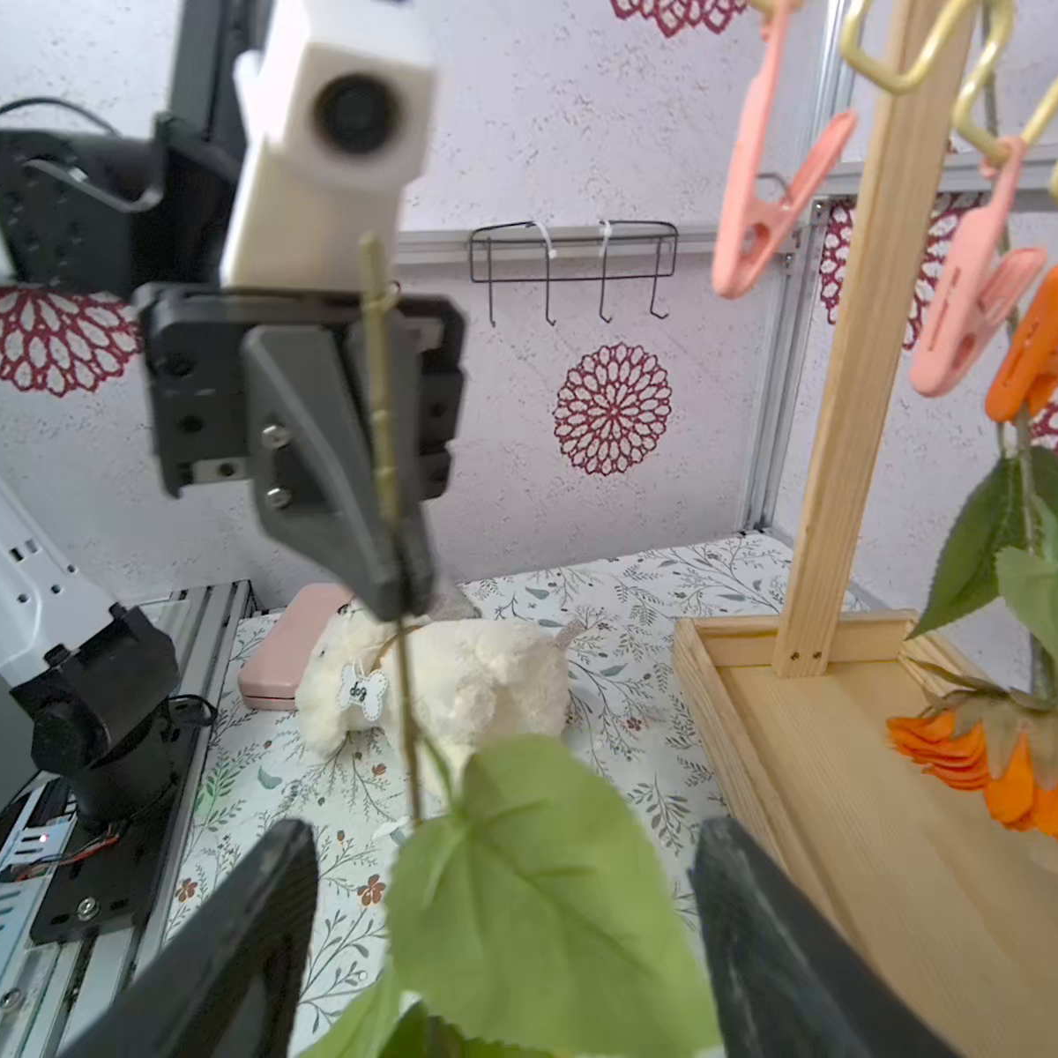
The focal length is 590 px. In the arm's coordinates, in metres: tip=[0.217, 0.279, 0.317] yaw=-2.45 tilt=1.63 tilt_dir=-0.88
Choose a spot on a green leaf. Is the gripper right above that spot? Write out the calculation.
Green leaf: pixel (538, 938)
Where the gripper would land: below the image
Gap right in the image ≈ 0.006 m
Gap up in the image ≈ 0.033 m
Image right, in the arm's axes = (cos(yaw), sin(yaw)) = (cos(-2.45), sin(-2.45)) = (-0.770, -0.638)
Image up, in the arm's axes = (-sin(yaw), cos(yaw)) = (0.638, -0.770)
Move = gap right · image right + gap up · image up = 0.006 · (-0.770, -0.638) + 0.033 · (0.638, -0.770) = (0.016, -0.029) m
New position = tip + move = (0.217, 0.279) + (0.016, -0.029) = (0.233, 0.250) m
Distance to move = √(0.016² + (-0.029)²) = 0.033 m
Lined up (within 0.02 m)? 0.033 ≥ 0.02, so no
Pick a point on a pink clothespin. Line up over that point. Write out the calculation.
Pink clothespin: pixel (979, 288)
Where the gripper would land: below the image
Gap right in the image ≈ 0.166 m
Gap up in the image ≈ 0.152 m
Image right, in the arm's axes = (cos(yaw), sin(yaw)) = (cos(-2.45), sin(-2.45)) = (-0.770, -0.638)
Image up, in the arm's axes = (-sin(yaw), cos(yaw)) = (0.638, -0.770)
Move = gap right · image right + gap up · image up = 0.166 · (-0.770, -0.638) + 0.152 · (0.638, -0.770) = (-0.031, -0.223) m
New position = tip + move = (0.217, 0.279) + (-0.031, -0.223) = (0.186, 0.056) m
Distance to move = √((-0.031)² + (-0.223)²) = 0.225 m
Lined up before the move (within 0.02 m)? 0.225 ≥ 0.02, so no
